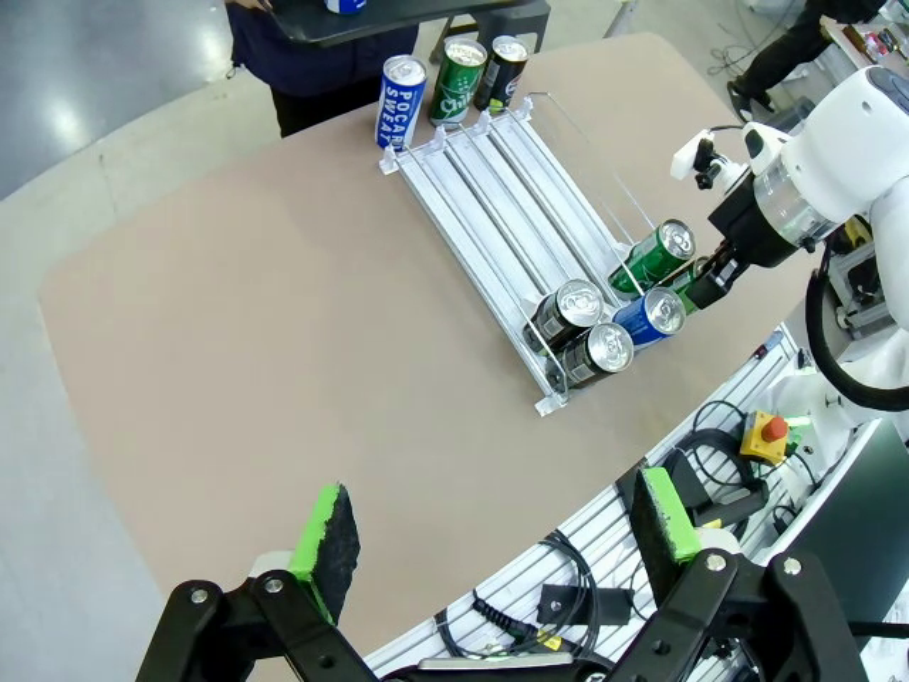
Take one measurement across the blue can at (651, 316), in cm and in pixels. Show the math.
Physical span ≈ 4.7 cm
Edges: (640, 298), (664, 337)
Span in pixels = √((664 − 640)² + (337 − 298)²) = 46 px
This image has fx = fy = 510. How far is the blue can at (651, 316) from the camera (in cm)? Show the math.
Distance = focal length × physical span / span in pixels = 510 × 4.7 / 46 = 52.1 cm
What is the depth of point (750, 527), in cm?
77.4
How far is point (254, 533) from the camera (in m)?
0.495
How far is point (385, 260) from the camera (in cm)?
60.5
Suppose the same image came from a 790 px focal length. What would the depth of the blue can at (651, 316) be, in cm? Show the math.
Distance = focal length × physical span / span in pixels = 790 × 4.7 / 46 = 80.7 cm
